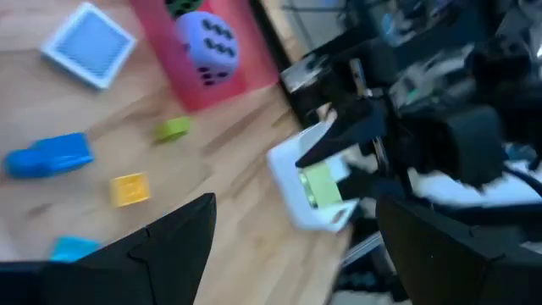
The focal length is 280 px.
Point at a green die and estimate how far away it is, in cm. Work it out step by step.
Pixel: (174, 128)
Edge pixels: (155, 133), (189, 126)
Span in the image = √((189 - 155)² + (133 - 126)²) = 35 px
Actual span ≈ 4.7 cm
Distance = focal length × actual span / span in the image = 280 × 4.7 / 35 = 37.6 cm
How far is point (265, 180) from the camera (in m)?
0.51
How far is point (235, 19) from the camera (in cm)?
54.5
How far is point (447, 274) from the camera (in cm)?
7.0
